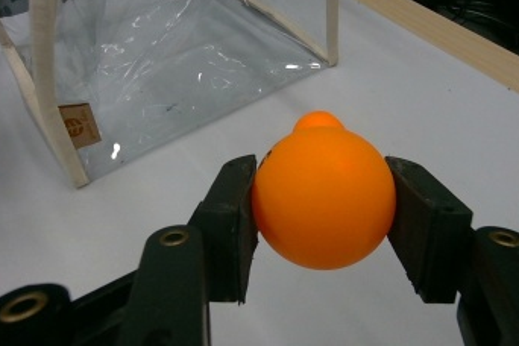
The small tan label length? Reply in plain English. Best guess, 2.8 cm.
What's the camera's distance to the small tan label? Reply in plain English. Looks like 21.4 cm.
